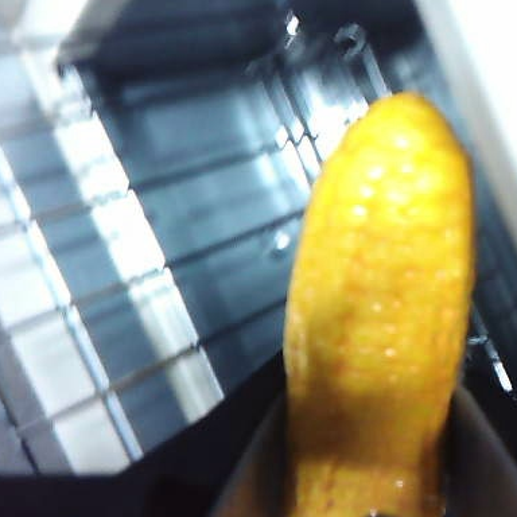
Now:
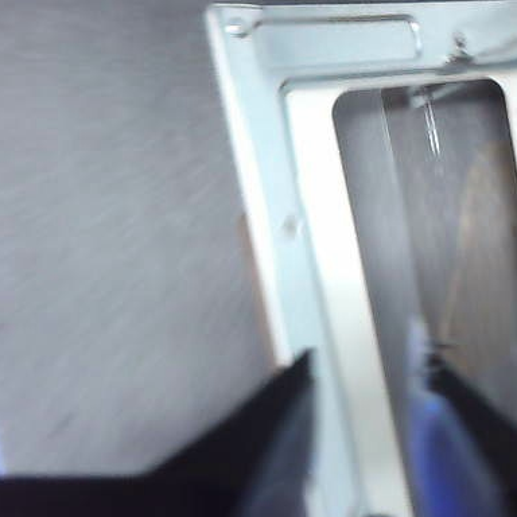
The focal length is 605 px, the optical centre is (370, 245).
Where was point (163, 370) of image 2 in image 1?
out of view
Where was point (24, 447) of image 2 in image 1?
out of view
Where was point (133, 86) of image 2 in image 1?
out of view
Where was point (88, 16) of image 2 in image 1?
out of view
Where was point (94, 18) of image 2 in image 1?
out of view
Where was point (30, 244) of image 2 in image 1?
out of view
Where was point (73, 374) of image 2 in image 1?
out of view
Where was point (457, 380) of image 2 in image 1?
on the gripper
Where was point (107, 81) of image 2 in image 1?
out of view
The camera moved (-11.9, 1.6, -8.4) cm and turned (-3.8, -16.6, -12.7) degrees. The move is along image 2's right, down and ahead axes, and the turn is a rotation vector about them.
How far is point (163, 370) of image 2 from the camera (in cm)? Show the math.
Match in image 1: out of view, so can't triangulate
Estimated depth ≈ 24.6 cm
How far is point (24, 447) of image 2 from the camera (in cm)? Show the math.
Match in image 1: out of view, so can't triangulate
Estimated depth ≈ 22.5 cm
